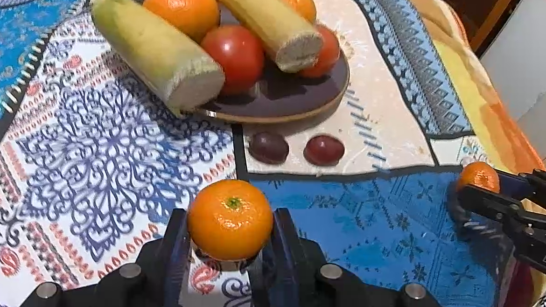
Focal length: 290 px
- Were the two exactly the same model, which would appear tinier in this gripper's view, the small orange at <230, 217> or the small dark purple fruit at <269, 147>?
(A) the small dark purple fruit
(B) the small orange
- A
- Picture a shutter sliding down over the image from the top. Which gets covered first: the small orange at <230, 217> or the small dark purple fruit at <269, 147>?
(A) the small dark purple fruit
(B) the small orange
- A
- Tearing strips off a print of this image starting at its bottom, which of the small orange at <230, 217> or the small dark purple fruit at <269, 147> is torn away first?
(A) the small dark purple fruit
(B) the small orange
- B
